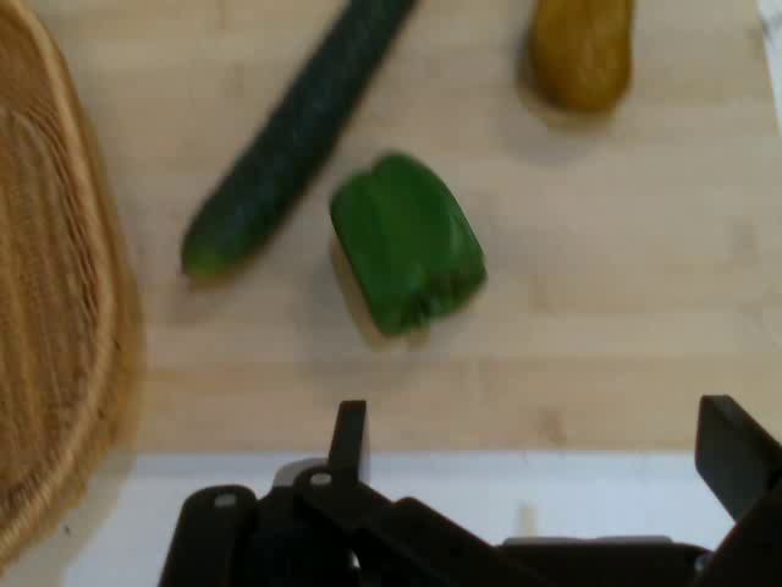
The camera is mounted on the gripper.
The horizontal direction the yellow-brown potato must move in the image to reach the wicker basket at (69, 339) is left.
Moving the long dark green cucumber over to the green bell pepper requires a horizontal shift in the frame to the right.
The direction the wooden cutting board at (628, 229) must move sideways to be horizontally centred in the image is left.
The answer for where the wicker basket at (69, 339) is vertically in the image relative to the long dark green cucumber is down.
